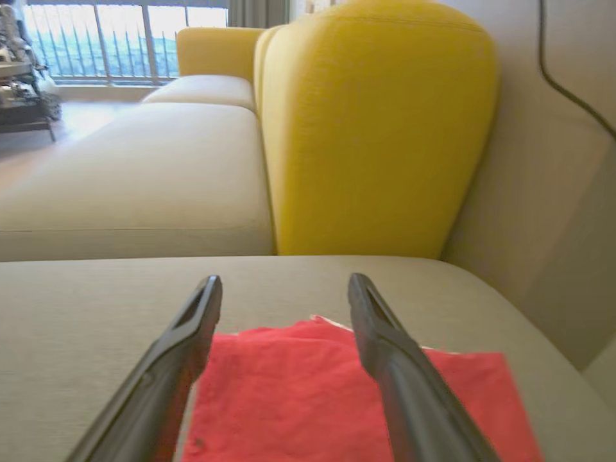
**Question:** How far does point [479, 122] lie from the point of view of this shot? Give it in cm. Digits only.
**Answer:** 48.8

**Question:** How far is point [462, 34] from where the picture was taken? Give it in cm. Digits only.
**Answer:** 44.8

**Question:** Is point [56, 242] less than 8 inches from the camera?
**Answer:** no

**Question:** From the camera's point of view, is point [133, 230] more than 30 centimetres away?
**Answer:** yes

